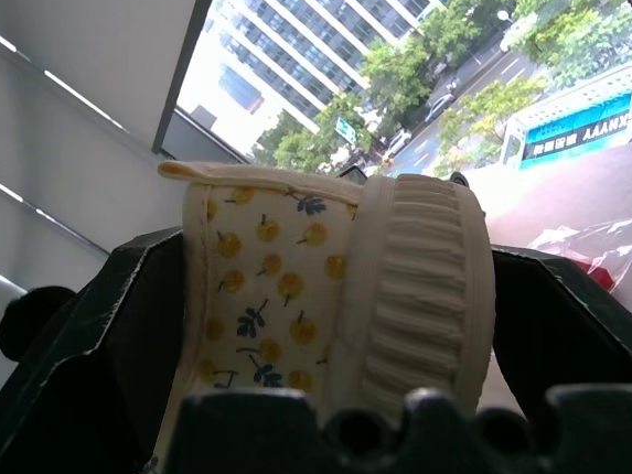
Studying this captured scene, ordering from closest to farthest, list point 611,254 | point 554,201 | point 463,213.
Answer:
point 463,213 → point 611,254 → point 554,201

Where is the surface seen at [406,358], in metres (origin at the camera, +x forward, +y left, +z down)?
(0.080, -0.016, 0.022)

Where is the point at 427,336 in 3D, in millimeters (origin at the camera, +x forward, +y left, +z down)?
(79, -20, 18)

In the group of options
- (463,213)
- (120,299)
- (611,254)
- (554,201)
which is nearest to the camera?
(120,299)

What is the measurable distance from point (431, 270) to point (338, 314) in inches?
0.81

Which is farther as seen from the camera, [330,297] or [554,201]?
[554,201]

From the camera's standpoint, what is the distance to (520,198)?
0.657m

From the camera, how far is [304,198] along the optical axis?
9.5 centimetres

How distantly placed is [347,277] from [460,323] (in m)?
0.023

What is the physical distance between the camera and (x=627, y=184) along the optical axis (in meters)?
0.483

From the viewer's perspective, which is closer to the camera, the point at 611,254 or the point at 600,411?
the point at 600,411

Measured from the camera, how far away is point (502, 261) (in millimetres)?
90

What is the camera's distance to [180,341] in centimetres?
9.3

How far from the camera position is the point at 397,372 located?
0.263ft

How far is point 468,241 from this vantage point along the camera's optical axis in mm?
84

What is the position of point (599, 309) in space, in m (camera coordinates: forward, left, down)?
(0.067, -0.043, 0.011)

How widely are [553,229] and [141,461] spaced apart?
1.831 ft

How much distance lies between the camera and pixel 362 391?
0.082 m

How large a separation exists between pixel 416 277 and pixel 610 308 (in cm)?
3.0

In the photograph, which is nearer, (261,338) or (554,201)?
(261,338)

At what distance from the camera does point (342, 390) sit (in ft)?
0.274

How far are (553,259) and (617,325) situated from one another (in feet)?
0.060
